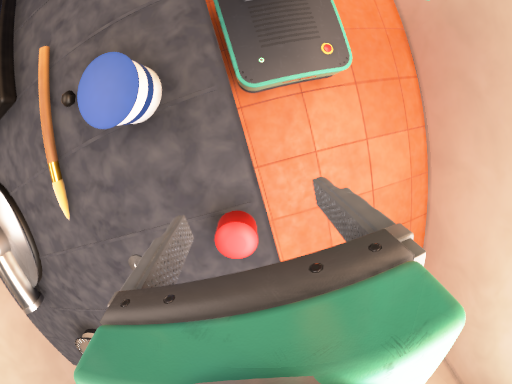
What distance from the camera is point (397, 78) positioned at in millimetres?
959

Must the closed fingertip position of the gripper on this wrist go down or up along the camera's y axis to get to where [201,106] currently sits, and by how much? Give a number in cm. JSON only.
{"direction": "up", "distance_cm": 14.9}

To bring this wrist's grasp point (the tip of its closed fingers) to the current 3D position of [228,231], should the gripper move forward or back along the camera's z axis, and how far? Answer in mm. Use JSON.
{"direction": "forward", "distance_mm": 154}

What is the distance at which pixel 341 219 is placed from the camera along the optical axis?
12.4 centimetres

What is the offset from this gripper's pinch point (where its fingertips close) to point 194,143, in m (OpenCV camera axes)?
(-0.094, -0.093, 0.161)

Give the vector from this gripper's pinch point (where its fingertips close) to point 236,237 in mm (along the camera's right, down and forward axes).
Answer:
(-26, 55, 156)

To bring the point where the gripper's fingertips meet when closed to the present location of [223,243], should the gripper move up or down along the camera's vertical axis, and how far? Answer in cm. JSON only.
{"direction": "down", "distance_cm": 6.6}

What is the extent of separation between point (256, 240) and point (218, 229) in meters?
0.06

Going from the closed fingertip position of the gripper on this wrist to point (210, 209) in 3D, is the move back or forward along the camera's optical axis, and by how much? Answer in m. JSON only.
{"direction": "forward", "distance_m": 0.198}

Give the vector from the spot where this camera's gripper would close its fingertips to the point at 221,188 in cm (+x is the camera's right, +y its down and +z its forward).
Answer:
(-5.3, -2.1, 18.6)

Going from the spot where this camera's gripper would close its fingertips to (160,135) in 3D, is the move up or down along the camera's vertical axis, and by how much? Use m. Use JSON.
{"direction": "up", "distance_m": 0.108}

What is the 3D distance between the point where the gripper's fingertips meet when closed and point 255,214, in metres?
0.20

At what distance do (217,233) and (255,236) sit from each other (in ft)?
0.20

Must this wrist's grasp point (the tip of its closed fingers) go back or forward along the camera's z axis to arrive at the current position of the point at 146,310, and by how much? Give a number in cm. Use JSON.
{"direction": "back", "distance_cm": 12.2}

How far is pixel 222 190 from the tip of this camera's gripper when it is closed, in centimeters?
19.5

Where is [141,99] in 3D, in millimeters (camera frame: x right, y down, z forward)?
(-153, -124, 255)

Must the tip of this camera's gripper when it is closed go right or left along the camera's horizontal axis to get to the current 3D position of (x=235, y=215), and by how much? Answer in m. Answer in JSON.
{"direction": "left", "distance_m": 0.029}

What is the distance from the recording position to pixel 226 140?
13.65 inches

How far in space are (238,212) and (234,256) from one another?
0.244ft

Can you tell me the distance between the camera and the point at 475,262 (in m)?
0.78
